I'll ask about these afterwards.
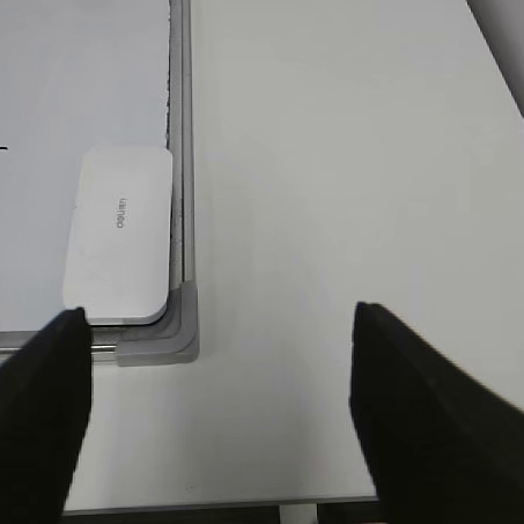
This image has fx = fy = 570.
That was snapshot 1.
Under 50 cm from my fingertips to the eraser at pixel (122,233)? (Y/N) Y
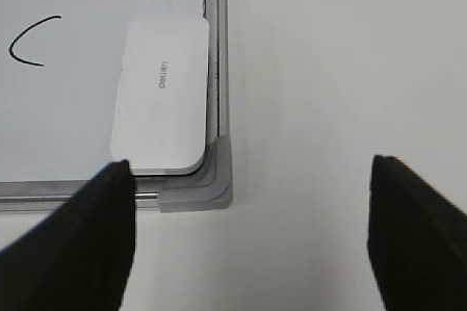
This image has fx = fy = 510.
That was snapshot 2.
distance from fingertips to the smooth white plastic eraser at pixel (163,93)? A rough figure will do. About 24 cm
